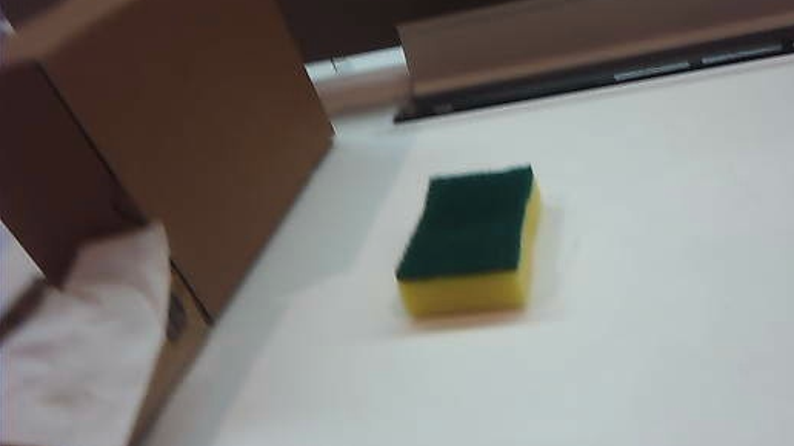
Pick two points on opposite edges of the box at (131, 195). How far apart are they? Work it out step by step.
Physical span ≈ 24.6 cm
Edge pixels: (35, 259), (308, 79)
Span in pixels = sqrt((308 - 35)^2 + (259 - 79)^2) = 327 px
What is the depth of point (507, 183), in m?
0.44
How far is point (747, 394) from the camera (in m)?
0.30
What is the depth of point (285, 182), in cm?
53.1
